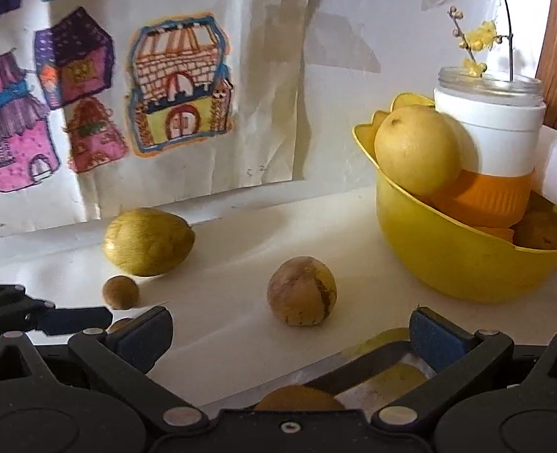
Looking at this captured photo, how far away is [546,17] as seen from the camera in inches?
9.11

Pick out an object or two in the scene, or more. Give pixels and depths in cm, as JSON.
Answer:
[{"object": "flower twig", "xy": [482, 36], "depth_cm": 24.1}]

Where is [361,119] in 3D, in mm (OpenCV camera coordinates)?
(77, -100, 329)

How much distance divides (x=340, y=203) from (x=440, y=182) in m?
0.162

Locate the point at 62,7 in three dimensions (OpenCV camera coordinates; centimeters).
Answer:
(-14.6, -14.5, 18.2)

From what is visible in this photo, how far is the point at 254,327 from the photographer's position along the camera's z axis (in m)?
0.253

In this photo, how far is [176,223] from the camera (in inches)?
10.74

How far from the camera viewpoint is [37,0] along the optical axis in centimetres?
17.0

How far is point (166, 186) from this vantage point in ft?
0.978

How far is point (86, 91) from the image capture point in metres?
0.227

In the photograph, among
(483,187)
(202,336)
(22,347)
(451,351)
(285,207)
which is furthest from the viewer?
(285,207)

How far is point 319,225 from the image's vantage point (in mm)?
333

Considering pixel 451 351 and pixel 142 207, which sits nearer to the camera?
pixel 451 351

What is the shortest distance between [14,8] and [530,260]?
37.8 cm

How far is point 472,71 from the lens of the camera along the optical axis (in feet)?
0.755

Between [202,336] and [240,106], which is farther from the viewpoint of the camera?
[240,106]

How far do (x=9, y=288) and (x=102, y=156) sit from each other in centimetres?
12.3

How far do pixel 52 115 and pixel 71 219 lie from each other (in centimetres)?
9.3
